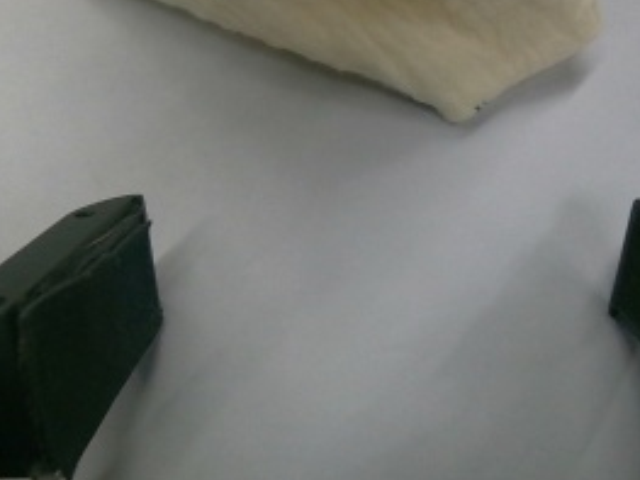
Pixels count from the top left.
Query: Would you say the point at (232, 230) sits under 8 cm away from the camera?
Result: no
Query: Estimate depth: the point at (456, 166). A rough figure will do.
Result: The z-distance from the camera to the point at (456, 166) is 11 cm.
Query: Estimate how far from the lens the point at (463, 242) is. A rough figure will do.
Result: The point at (463, 242) is at a depth of 11 cm.
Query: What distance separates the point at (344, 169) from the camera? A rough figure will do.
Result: The range from the camera to the point at (344, 169) is 11 cm.
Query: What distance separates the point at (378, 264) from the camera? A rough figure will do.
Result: From the viewpoint of this photo, the point at (378, 264) is 10 cm away.
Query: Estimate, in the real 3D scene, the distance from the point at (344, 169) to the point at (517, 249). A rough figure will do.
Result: In the real scene, the point at (344, 169) and the point at (517, 249) are separated by 4 cm, point to point.
